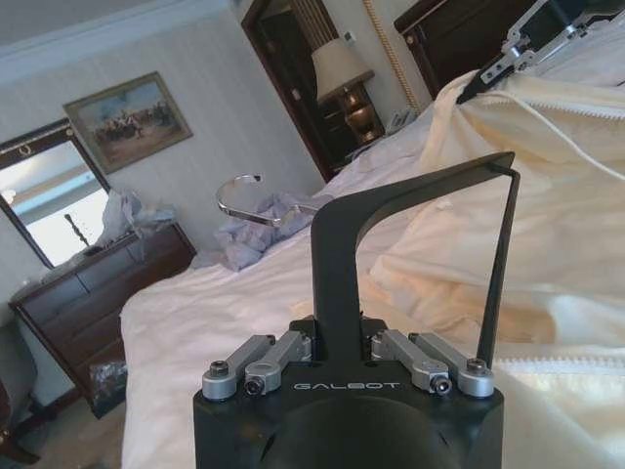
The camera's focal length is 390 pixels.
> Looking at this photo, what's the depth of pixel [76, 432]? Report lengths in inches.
About 91.2 in.
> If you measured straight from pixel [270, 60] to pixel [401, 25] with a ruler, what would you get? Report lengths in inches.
Best guess: 68.2 in.
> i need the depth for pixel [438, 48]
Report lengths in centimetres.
Close to 215.8 cm.
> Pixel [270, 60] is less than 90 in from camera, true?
No.
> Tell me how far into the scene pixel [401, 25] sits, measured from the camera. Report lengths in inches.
I'd estimate 87.8 in.
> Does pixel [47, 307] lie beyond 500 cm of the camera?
No.
